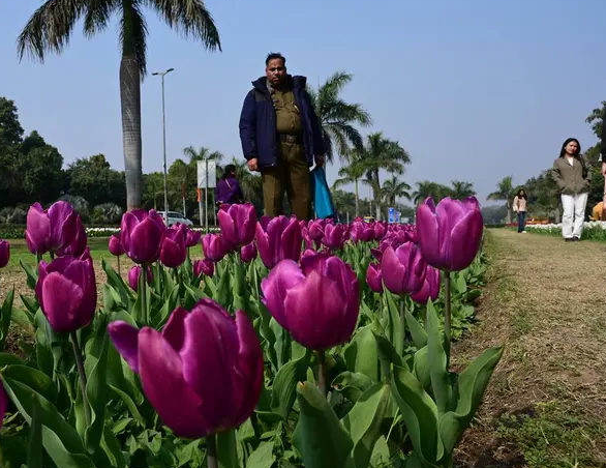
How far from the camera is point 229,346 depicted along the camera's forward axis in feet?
2.13

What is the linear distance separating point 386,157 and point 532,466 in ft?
146

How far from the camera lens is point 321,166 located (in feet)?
16.7

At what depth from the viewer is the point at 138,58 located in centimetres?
1800

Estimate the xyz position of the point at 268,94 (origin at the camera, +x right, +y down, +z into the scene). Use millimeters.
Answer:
(-305, -1225, 5007)

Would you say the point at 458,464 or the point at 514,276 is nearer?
the point at 458,464

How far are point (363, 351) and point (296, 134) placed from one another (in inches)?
145

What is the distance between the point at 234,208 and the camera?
2387 mm

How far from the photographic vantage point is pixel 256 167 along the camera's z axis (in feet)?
16.1

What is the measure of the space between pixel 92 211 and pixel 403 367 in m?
57.4

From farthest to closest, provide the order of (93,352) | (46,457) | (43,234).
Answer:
(43,234), (93,352), (46,457)

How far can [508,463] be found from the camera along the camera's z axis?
141 cm

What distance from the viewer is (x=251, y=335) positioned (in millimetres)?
660

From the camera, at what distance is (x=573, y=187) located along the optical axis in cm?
905

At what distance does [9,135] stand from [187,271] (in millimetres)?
58944

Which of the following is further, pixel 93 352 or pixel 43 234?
pixel 43 234

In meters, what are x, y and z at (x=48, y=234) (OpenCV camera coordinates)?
(-0.88, 0.00, 1.96)

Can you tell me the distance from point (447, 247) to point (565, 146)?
8.87 m

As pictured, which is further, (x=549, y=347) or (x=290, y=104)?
(x=290, y=104)

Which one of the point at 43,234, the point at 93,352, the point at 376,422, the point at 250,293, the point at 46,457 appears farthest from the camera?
the point at 250,293

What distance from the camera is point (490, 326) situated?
2876 millimetres

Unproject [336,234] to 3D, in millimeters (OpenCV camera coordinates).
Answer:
(198, 3, 3346)

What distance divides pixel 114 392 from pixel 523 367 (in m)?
1.39
